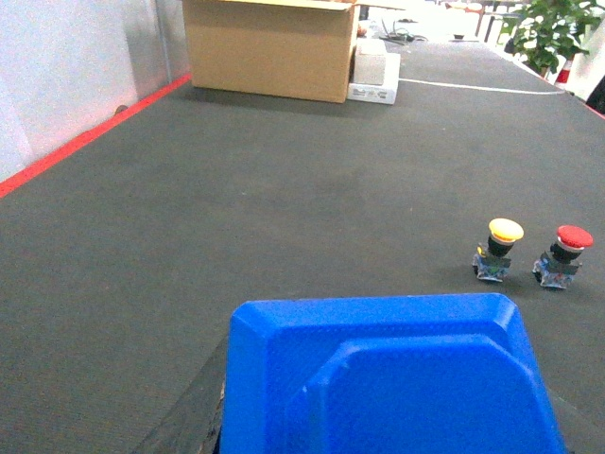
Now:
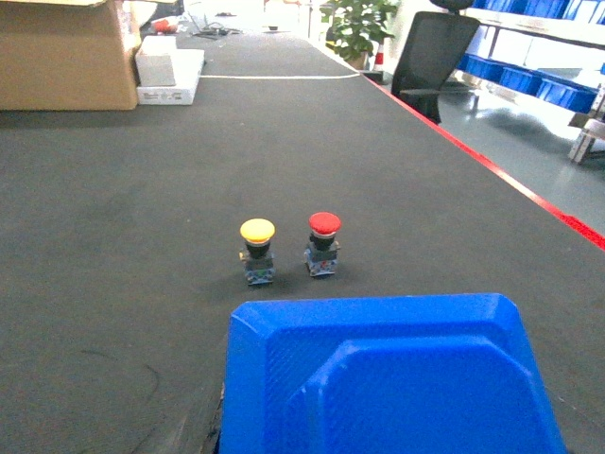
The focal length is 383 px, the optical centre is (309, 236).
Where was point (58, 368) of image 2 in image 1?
hidden
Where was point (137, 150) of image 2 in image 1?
[353, 139]
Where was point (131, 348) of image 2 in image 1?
hidden
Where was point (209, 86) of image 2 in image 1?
[406, 89]
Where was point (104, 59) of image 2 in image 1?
[333, 56]
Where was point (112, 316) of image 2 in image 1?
[361, 276]
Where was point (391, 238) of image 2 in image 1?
out of view
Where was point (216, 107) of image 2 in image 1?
[416, 109]
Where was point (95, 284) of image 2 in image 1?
[342, 246]
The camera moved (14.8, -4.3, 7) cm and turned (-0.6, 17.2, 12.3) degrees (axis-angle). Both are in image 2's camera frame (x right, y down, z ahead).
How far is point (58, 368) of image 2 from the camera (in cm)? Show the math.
Same point in image 1: hidden, so can't triangulate
Depth by eye ≈ 37.0 cm
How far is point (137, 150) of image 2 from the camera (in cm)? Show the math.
Same point in image 1: (353, 139)
Lens distortion: small
Without the rotation = (353, 139) rotated by (0.6, -17.2, -12.3) degrees = (215, 138)
Shift in x = 215 - 137 = 78 px
Pixels from centre = 215 - 309 = -94 px
Depth = (focal length · move right - pixels from centre · move ahead) / shift = (383 · 14.8 - (-94) · 7) / 78 = (5668.4 - (-658)) / 78 = 6326.4 / 78 = 81.1 cm
